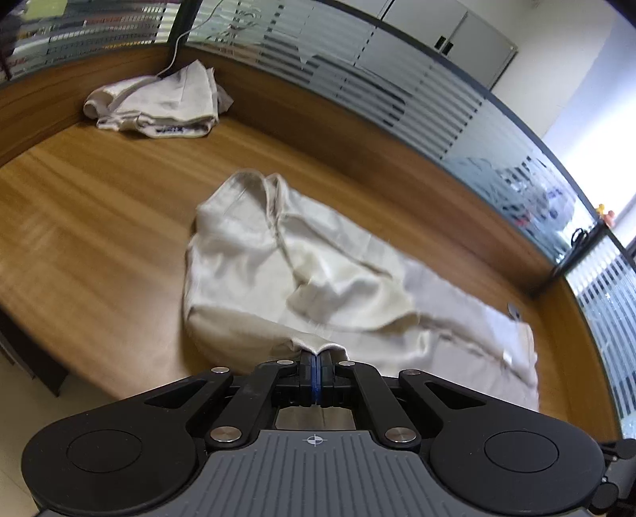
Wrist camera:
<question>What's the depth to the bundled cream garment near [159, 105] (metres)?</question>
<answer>About 0.45 m from the camera.</answer>
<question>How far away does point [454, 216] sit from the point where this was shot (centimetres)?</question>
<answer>Roughly 64 cm from the viewpoint.</answer>
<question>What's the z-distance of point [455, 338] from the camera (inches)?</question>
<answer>Its depth is about 17 in.</answer>
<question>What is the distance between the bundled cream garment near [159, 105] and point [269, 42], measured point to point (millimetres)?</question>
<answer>Straight line: 263 mm.</answer>
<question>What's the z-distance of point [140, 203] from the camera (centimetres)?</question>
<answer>Maybe 32 cm.</answer>
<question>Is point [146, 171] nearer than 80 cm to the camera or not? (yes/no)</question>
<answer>Yes</answer>
